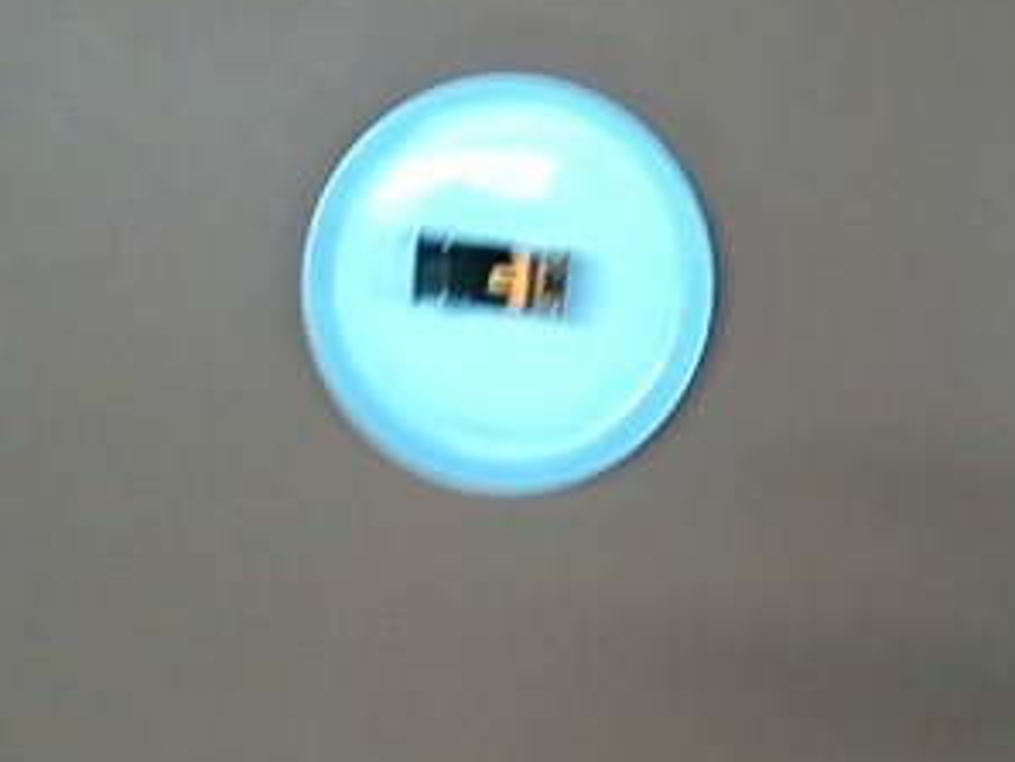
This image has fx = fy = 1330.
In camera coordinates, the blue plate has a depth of 61.7 cm.
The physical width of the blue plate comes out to 18.5 cm.
